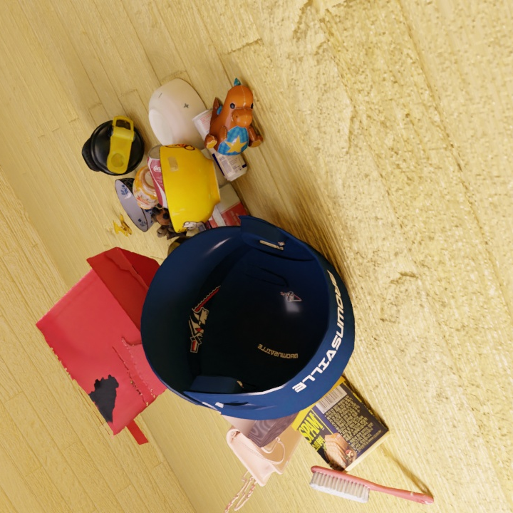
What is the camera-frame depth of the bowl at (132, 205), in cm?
125.0
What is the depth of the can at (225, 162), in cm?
84.6
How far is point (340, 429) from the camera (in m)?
0.917
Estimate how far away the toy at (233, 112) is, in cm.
77.9
